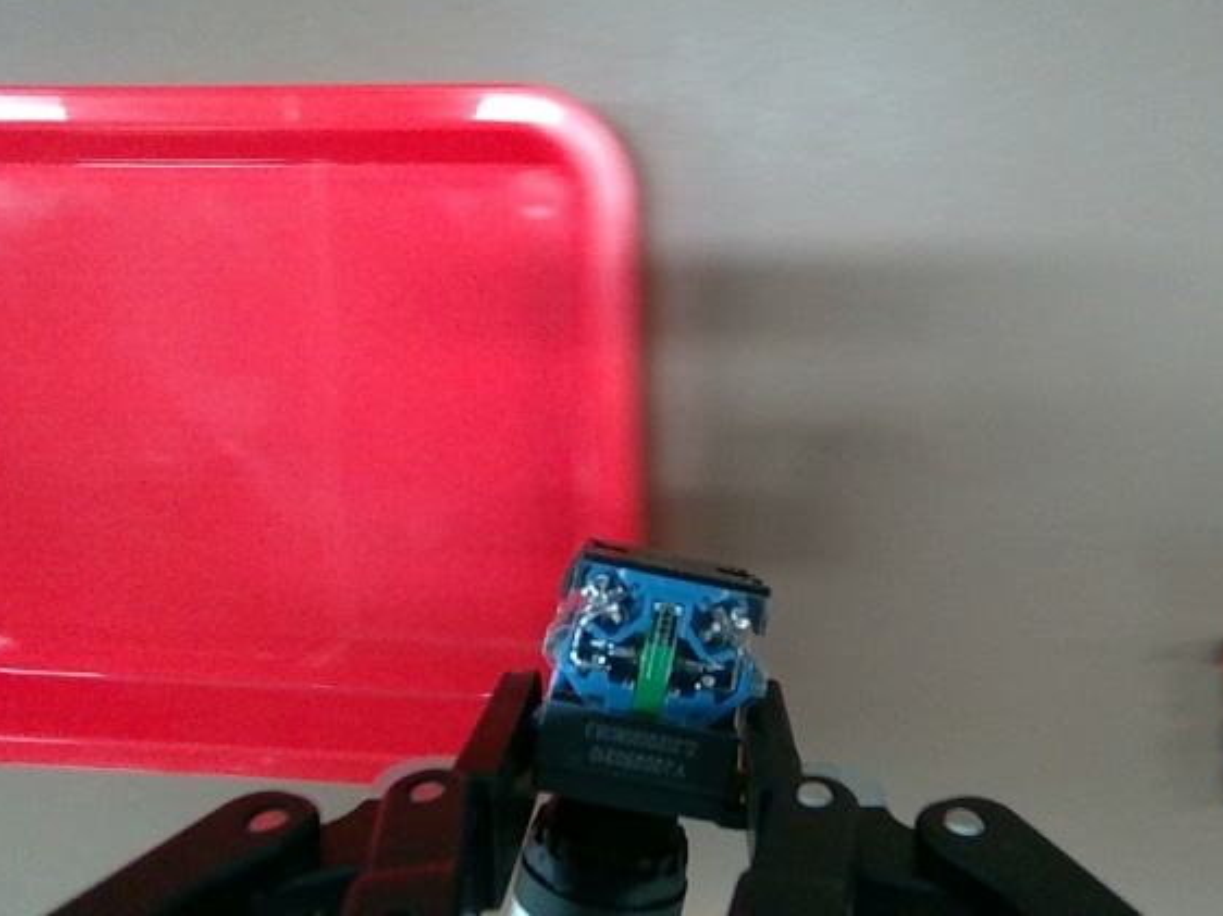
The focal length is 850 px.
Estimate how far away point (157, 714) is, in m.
0.355
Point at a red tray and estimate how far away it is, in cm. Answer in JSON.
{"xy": [316, 349], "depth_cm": 32.4}
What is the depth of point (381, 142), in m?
0.292
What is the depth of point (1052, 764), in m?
0.347
